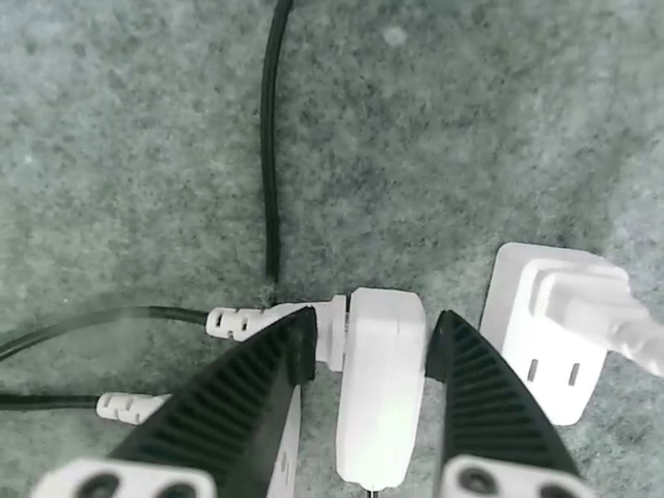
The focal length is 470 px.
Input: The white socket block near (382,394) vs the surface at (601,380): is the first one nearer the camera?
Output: yes
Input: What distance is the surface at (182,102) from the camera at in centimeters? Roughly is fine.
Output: 12 cm
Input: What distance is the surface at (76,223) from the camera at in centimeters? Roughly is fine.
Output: 13 cm
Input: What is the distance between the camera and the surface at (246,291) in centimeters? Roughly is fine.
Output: 14 cm
